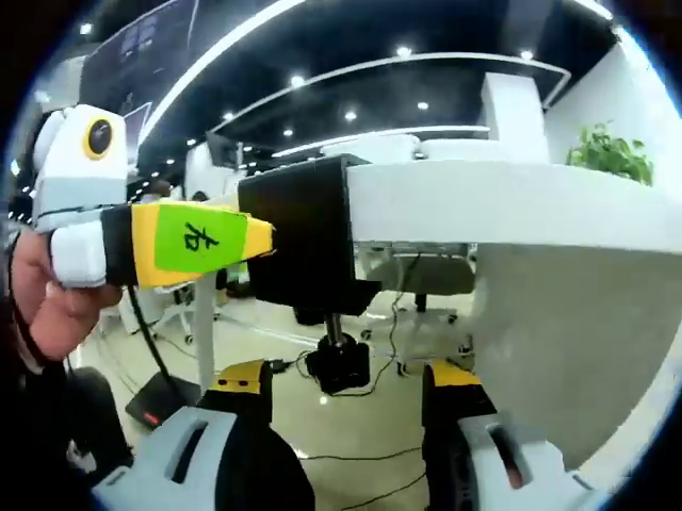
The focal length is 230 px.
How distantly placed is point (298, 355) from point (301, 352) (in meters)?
0.021

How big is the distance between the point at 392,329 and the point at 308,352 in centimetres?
50.0

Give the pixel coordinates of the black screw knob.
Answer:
(339, 366)

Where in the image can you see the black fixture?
(303, 236)

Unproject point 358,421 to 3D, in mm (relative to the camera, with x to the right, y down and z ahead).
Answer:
(27, 599, 660)

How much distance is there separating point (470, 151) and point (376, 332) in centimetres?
105.0

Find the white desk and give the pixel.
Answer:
[501, 197]

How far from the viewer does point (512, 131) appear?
199.7 centimetres

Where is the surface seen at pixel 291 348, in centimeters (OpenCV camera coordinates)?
(-33.0, 51.0, 114.2)

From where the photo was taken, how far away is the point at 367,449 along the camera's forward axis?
530 mm

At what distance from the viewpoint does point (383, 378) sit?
87.7 centimetres

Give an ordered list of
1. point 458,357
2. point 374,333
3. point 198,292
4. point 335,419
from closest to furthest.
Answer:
point 198,292, point 335,419, point 458,357, point 374,333

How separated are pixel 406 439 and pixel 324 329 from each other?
2.840ft

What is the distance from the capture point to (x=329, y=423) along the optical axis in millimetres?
655

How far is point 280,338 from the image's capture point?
124.5cm

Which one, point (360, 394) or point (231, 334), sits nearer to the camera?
point (360, 394)

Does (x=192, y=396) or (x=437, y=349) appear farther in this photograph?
(x=437, y=349)

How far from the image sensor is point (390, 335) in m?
1.189

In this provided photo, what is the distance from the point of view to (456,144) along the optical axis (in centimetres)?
73.3

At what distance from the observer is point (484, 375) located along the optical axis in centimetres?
65.9
